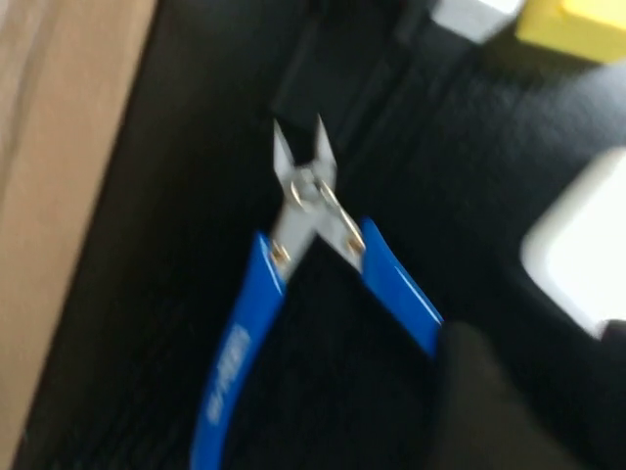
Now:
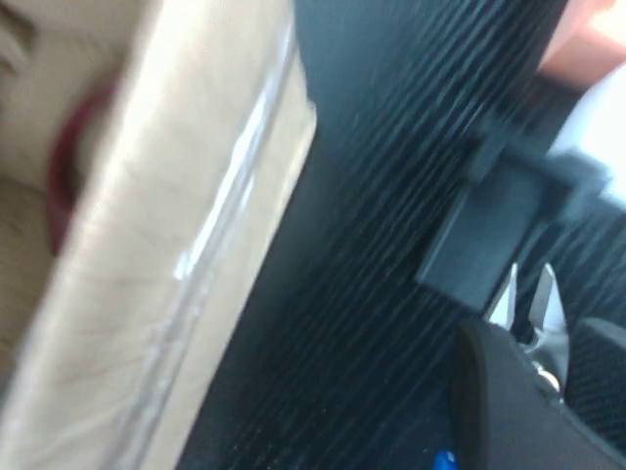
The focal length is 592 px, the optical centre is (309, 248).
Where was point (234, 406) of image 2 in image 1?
[107, 259]
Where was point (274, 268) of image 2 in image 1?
[135, 117]
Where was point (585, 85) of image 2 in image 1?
out of view
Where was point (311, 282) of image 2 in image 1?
[175, 129]
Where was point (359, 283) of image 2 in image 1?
[223, 128]
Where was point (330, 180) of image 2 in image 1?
[185, 20]
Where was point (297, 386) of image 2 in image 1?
[169, 234]
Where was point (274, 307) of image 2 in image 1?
[138, 157]
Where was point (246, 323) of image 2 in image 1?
[111, 175]
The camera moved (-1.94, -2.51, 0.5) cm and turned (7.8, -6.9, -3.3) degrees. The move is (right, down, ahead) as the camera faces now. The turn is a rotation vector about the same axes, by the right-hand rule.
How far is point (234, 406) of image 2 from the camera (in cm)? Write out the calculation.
Same point in image 1: (107, 259)
Lens distortion: small
Without the rotation = (107, 259) rotated by (-7.8, 6.9, 3.3) degrees = (180, 329)
Shift in y = 329 - 406 = -77 px
Pixels from centre = 329 - 248 = 81 px
Depth = (focal length × move down - pixels from centre × move ahead) / shift = (592 × (-2.51) - 81 × 0.5) / (-77) = (-1485.92 - 40.5) / (-77) = -1526.42 / (-77) = 19.8 cm
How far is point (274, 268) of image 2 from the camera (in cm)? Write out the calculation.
Same point in image 1: (135, 117)
Lens distortion: small
Without the rotation = (135, 117) rotated by (-7.8, 6.9, 3.3) degrees = (218, 195)
Shift in y = 195 - 268 = -73 px
Pixels from centre = 195 - 248 = -53 px
Depth = (focal length × move down - pixels from centre × move ahead) / shift = (592 × (-2.51) - (-53) × 0.5) / (-73) = (-1485.92 - (-26.5)) / (-73) = -1459.42 / (-73) = 20.0 cm
